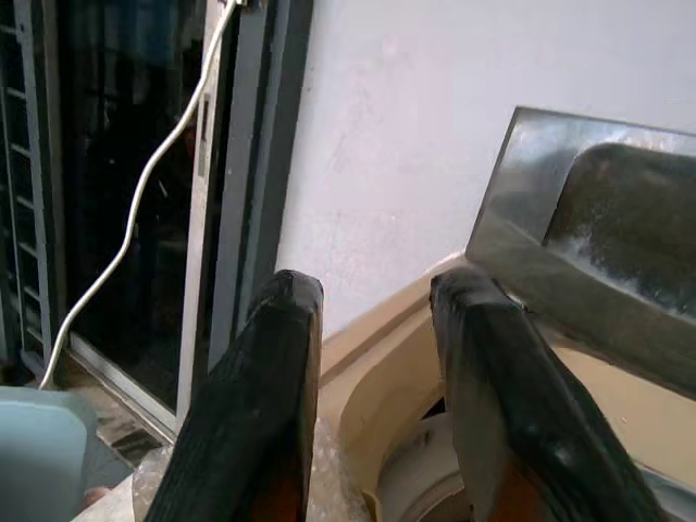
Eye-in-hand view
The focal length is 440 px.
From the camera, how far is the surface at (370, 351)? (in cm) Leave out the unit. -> 23.4
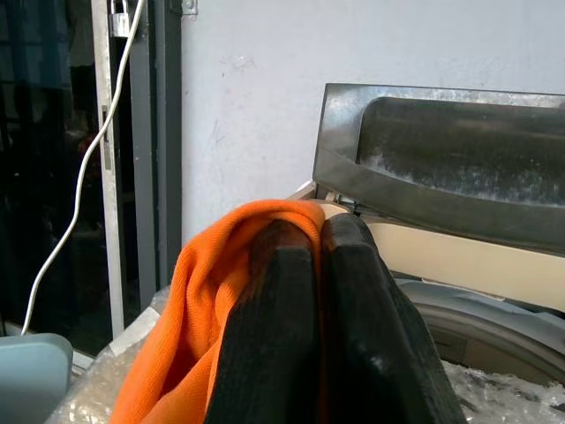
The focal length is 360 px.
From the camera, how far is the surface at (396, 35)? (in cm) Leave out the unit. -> 54.6
